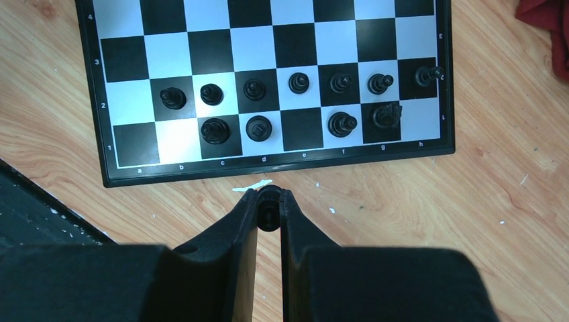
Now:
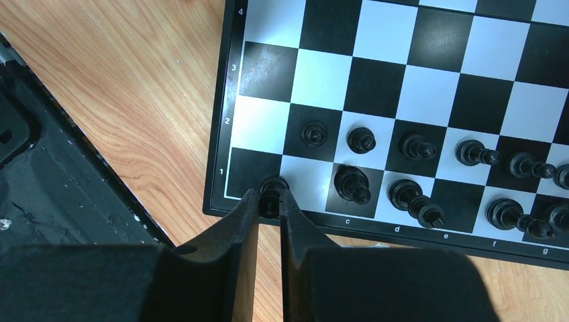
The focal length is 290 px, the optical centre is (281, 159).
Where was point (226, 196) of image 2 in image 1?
[119, 167]
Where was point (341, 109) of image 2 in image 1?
[191, 74]
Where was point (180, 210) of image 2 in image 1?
[90, 194]
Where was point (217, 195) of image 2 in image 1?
[111, 168]
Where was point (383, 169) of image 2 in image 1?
[237, 113]
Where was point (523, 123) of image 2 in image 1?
[332, 52]
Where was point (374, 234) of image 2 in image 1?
[247, 168]
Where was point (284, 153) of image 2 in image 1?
[156, 120]
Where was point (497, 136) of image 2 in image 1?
[316, 66]
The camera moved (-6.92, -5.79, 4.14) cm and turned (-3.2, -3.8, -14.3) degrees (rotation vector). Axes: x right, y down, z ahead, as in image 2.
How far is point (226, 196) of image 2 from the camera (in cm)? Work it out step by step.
Same point in image 1: (119, 167)
Lens distortion: small
Without the rotation = (119, 167) rotated by (3.2, 3.8, 14.3) degrees = (148, 114)
Parallax in y = 114 - 196 = -82 px
Pixels from centre = 114 - 159 = -45 px
Depth = (focal length · move down - pixels from centre · move ahead) / parallax = (290 · (-5.79) - (-45) · 4.14) / (-82) = (-1679.1 - (-186.3)) / (-82) = -1492.8 / (-82) = 18.2 cm
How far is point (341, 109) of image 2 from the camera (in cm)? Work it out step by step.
Same point in image 1: (191, 74)
Lens distortion: small
Without the rotation = (191, 74) rotated by (3.2, 3.8, 14.3) degrees = (236, 40)
Parallax in x = 236 - 341 = -105 px
Pixels from centre = 236 - 281 = -45 px
Depth = (focal length · move right - pixels from centre · move ahead) / parallax = (290 · (-6.92) - (-45) · 4.14) / (-105) = (-2006.8 - (-186.3)) / (-105) = -1820.5 / (-105) = 17.3 cm
